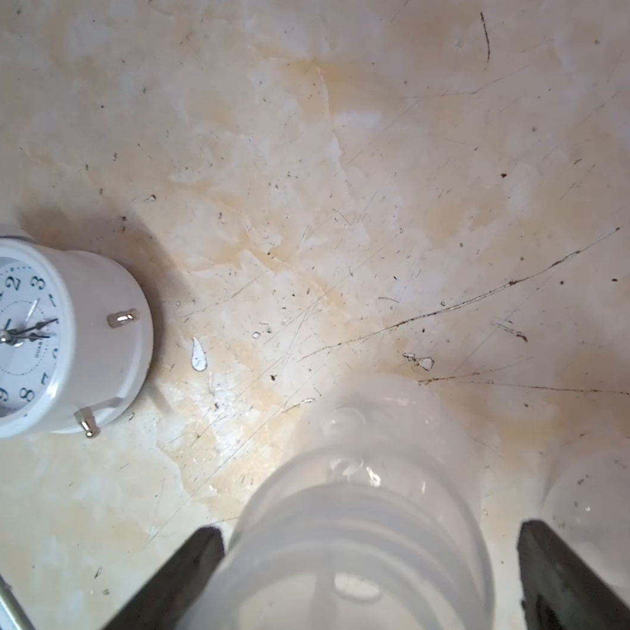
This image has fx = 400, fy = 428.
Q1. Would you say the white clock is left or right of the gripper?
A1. Left

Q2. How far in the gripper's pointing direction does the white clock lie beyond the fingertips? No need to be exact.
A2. 9 cm

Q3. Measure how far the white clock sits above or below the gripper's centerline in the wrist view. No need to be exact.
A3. Up: 1 cm

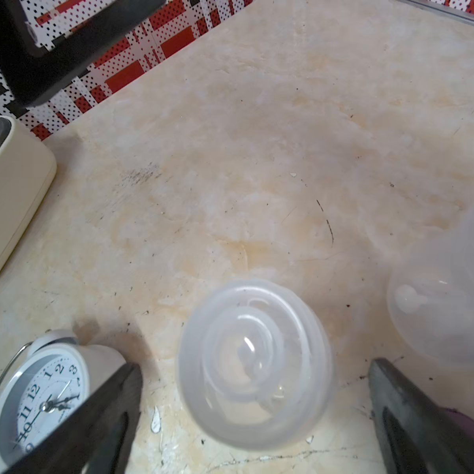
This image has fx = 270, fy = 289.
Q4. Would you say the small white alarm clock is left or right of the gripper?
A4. Left

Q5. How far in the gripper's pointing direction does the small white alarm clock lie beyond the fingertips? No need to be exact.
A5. 7 cm

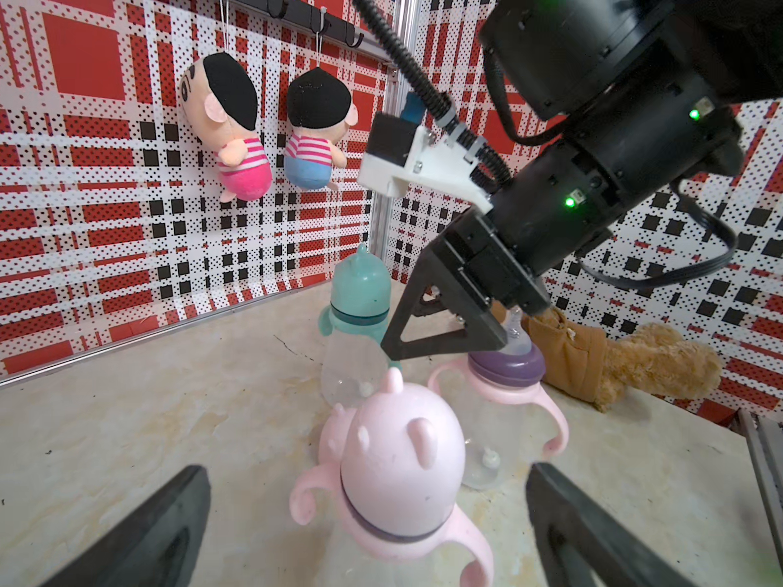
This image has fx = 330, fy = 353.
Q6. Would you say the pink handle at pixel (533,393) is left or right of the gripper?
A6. Right

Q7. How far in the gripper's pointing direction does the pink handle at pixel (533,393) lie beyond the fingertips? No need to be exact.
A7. 17 cm

